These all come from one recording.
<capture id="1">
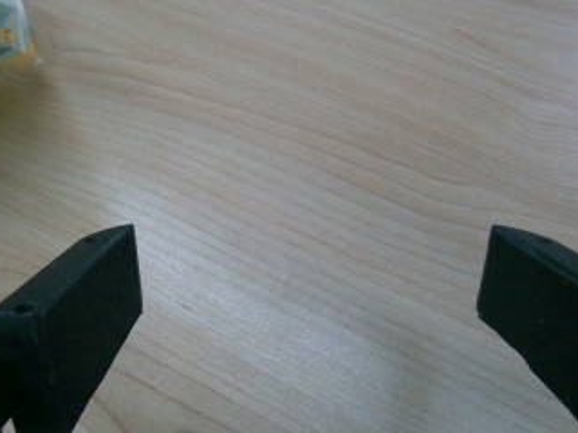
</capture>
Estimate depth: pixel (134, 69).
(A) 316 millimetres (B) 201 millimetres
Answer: (B)
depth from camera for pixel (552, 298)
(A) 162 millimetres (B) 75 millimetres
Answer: (B)
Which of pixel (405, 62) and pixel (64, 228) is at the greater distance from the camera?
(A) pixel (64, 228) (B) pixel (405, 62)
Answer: (B)
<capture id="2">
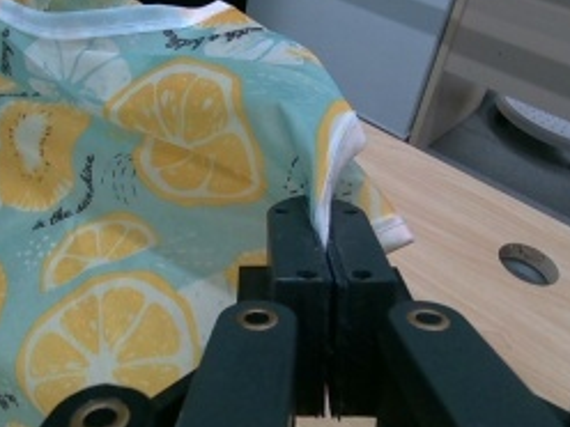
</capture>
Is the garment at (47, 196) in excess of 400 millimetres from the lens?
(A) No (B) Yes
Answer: (A)
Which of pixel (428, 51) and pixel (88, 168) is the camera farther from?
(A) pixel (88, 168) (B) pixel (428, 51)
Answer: (B)
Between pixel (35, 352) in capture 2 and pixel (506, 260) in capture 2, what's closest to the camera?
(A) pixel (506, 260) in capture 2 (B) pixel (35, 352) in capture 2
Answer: (B)
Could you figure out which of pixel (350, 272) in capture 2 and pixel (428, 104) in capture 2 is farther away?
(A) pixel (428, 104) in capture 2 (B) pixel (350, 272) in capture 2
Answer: (A)
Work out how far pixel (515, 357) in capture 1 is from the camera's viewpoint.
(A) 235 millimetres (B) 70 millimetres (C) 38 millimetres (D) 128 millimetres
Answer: (D)
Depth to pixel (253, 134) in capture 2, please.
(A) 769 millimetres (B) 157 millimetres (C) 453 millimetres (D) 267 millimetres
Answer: (B)
